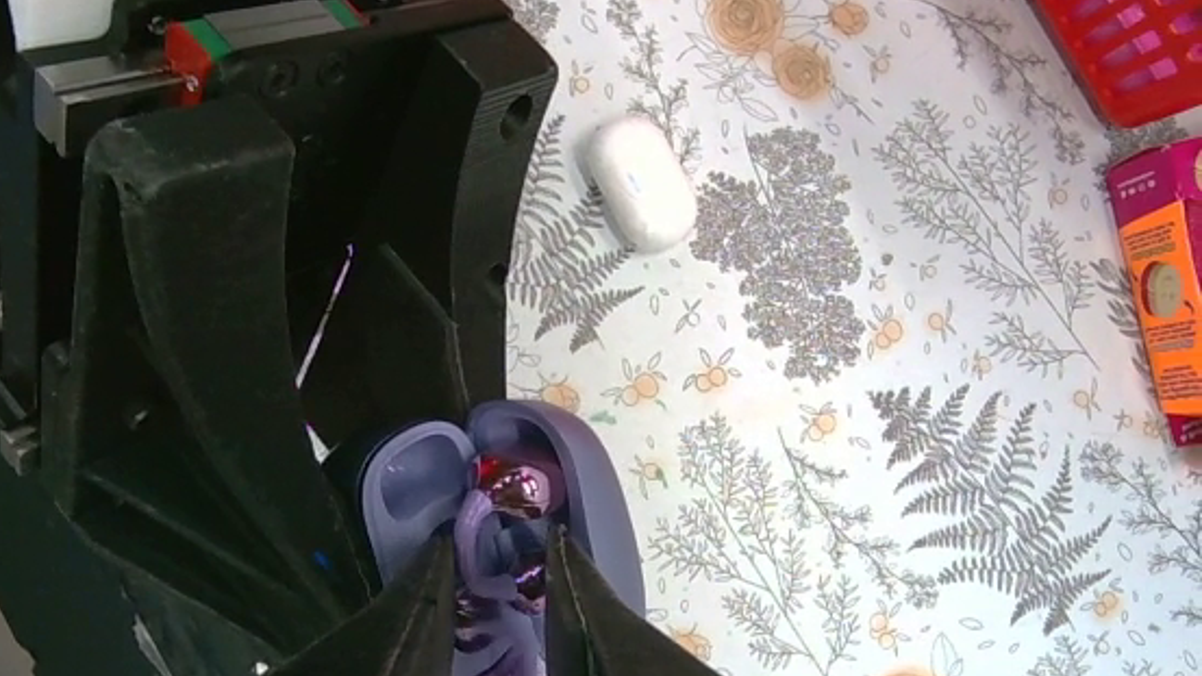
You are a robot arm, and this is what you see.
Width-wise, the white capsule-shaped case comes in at 0.040 m.
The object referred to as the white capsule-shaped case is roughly 0.067 m long.
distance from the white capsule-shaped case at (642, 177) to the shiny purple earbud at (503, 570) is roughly 0.303 m
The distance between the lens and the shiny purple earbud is 0.155 m.
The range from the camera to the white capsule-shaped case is 0.409 m.
